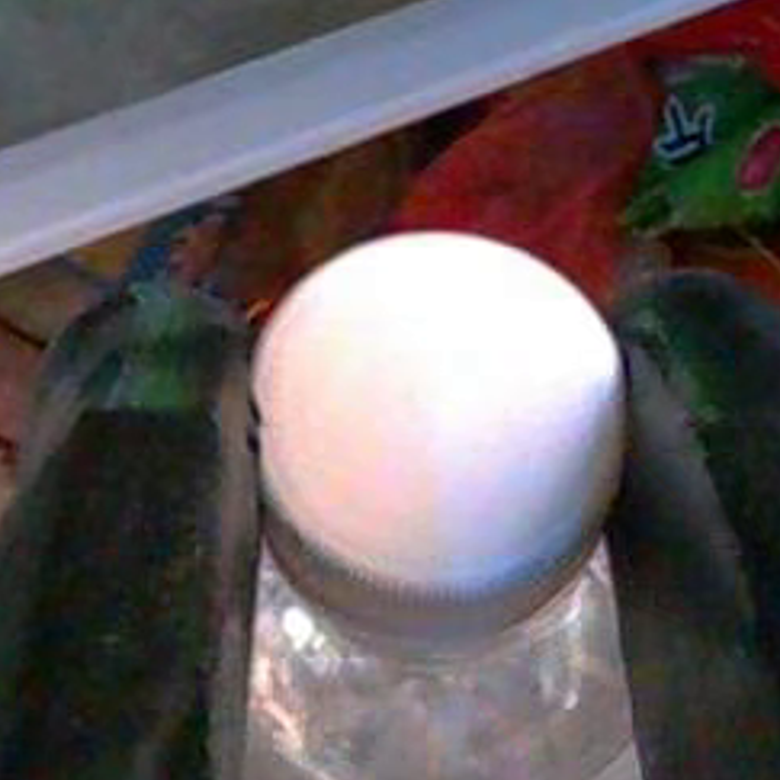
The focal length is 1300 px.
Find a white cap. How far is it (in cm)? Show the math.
Location: (434, 377)
Edges: (438, 235), (438, 637)
Size in the image = 637 − 235 = 402 px
True size ≈ 2.8 cm
Depth = focal length × true size / size in the image = 1300 × 2.8 / 402 = 9.1 cm
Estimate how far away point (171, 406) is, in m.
0.078
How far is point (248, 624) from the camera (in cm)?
7.7
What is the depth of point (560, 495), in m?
0.086
